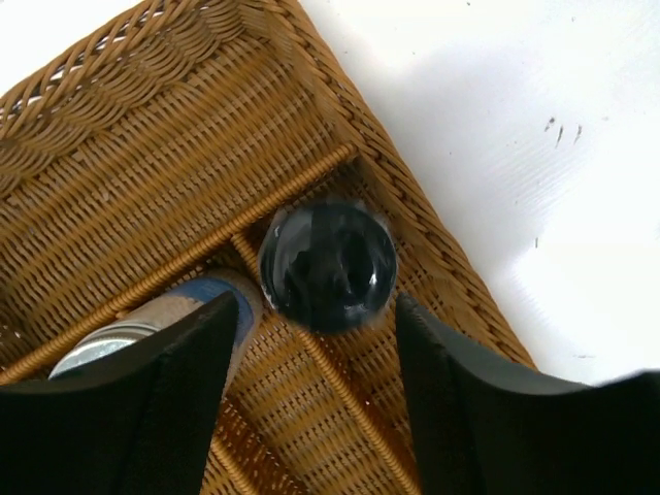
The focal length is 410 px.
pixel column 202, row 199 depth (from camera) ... 11 inches.
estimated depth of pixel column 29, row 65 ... 11 inches.
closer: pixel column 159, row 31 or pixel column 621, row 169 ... Pixel column 159, row 31.
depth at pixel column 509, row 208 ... 12 inches.
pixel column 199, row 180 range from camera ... 11 inches.
